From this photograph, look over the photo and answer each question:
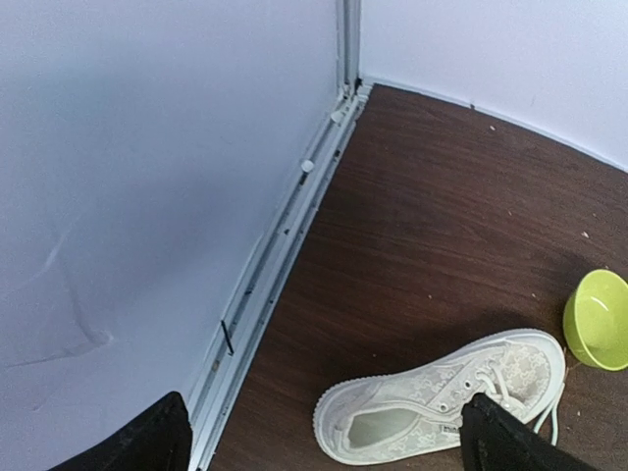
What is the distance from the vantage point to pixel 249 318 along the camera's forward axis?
33.4 cm

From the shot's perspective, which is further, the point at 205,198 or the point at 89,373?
the point at 205,198

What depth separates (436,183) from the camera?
0.394m

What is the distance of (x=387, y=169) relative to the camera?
406 millimetres

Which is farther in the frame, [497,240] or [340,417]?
[497,240]

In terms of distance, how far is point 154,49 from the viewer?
0.502 feet

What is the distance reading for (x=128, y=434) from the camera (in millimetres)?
64

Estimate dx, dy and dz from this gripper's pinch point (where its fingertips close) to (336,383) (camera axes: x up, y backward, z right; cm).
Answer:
(-7.9, -20.5, 1.2)

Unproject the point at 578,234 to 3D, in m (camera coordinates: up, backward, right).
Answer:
(0.015, -0.352, 0.343)

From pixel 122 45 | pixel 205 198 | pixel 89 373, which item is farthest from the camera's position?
pixel 205 198

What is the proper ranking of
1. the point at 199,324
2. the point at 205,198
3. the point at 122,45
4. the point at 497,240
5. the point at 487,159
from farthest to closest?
the point at 487,159, the point at 497,240, the point at 199,324, the point at 205,198, the point at 122,45

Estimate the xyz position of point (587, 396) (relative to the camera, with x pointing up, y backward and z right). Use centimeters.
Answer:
(-17.1, -26.3, 29.9)

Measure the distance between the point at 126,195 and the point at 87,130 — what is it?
51mm

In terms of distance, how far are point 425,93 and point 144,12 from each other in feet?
1.475

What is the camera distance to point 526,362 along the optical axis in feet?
0.825

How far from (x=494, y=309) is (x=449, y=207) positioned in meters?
0.132

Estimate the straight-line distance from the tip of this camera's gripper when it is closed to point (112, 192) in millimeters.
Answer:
165

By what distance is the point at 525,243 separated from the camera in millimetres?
351

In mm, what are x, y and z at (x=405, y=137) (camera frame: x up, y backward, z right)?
(149, -431, 115)

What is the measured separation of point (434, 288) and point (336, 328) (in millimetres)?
111

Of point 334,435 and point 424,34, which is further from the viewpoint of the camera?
point 424,34

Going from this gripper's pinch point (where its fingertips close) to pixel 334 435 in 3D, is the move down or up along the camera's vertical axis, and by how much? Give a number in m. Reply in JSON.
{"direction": "down", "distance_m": 0.096}

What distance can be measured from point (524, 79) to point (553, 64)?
0.057 metres

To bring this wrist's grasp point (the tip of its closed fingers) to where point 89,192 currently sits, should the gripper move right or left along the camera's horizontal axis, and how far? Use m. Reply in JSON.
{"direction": "left", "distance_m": 0.128}

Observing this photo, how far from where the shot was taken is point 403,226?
0.370m

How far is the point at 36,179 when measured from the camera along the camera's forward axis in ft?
0.369

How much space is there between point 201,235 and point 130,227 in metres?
0.081
